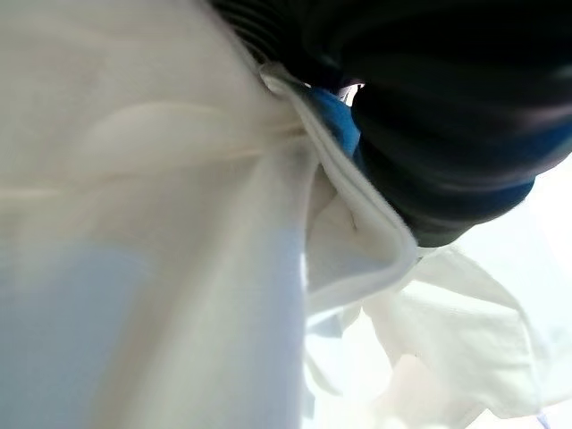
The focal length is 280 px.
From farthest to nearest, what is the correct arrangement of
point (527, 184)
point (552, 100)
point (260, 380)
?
point (260, 380) > point (527, 184) > point (552, 100)

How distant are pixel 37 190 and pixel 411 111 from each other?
0.575 feet

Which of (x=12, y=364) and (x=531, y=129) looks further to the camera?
(x=12, y=364)

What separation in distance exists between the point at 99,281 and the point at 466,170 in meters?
0.155

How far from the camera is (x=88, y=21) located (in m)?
0.120

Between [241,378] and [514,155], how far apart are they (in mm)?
119

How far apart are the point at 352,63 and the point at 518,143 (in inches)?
1.88

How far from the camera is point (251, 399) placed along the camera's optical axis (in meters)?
0.110

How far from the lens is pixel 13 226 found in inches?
5.44

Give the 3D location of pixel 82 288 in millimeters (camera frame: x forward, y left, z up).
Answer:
(131, 99, -28)

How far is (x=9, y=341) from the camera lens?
12.3 cm

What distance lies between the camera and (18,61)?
0.423 feet

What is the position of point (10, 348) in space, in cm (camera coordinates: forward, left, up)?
(12.2, 12.6, -5.4)

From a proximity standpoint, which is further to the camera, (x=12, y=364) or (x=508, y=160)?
(x=12, y=364)

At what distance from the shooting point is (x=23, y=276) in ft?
0.437

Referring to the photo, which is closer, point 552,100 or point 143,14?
point 552,100

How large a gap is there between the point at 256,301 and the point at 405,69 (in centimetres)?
9.5

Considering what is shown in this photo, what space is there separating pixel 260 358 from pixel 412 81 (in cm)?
10.8

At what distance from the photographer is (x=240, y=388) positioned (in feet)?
0.366

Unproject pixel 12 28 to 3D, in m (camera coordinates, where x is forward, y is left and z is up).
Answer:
(0.123, 0.128, 0.091)

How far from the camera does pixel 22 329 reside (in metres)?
0.126

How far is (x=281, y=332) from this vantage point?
0.373 feet

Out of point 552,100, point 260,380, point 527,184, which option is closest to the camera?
point 552,100
